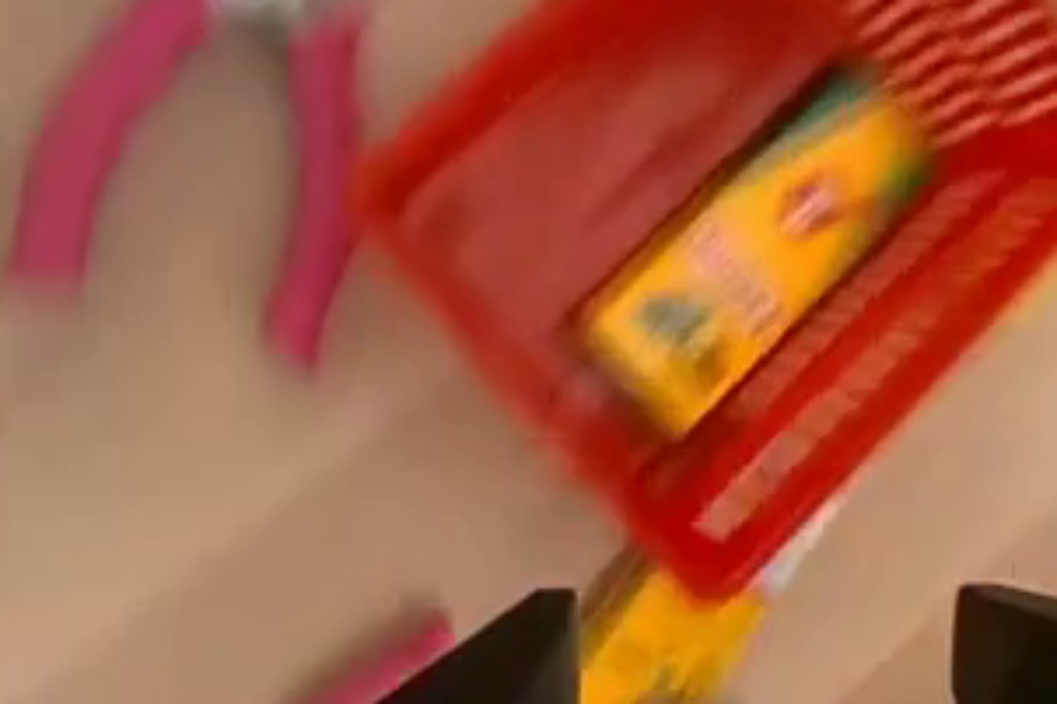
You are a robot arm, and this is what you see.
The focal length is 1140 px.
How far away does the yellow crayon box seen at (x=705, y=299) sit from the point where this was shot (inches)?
Approximately 10.4 inches.
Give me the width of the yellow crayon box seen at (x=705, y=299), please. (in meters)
I'd say 0.037 meters.
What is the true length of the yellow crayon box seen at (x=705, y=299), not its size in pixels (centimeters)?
Around 9.9 centimeters long.
